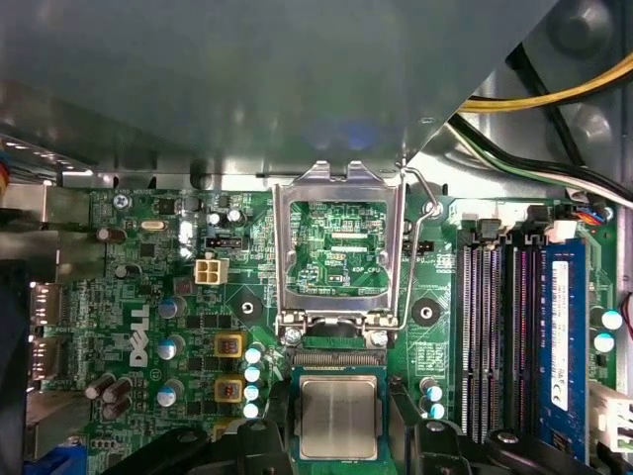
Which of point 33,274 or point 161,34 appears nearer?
point 161,34

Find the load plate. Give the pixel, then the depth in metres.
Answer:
(336, 182), 0.141 metres

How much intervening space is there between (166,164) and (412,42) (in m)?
0.123

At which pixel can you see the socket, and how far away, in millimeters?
[338, 361], 156 millimeters

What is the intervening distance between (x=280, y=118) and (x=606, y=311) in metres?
0.152

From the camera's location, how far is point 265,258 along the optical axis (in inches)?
6.55

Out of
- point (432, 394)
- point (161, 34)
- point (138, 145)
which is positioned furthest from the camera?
point (432, 394)

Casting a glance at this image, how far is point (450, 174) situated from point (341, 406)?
10.8 centimetres

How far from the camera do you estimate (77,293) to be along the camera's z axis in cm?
16.7

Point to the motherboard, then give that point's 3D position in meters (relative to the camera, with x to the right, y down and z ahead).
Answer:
(149, 298), at (-0.072, 0.024, 0.167)

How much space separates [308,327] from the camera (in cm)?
16.2

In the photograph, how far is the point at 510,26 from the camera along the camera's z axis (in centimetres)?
5.8

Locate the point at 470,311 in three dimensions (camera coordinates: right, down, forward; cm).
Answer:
(6.4, 2.9, 16.2)

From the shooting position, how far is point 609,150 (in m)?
0.175

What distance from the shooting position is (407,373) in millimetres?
164

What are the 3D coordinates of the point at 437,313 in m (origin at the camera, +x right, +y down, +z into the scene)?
(0.051, 0.030, 0.164)

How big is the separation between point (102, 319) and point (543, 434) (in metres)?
0.186

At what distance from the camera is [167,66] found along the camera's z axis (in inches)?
2.93

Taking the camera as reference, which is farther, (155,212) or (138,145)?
(155,212)

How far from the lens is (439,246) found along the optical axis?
0.165 metres
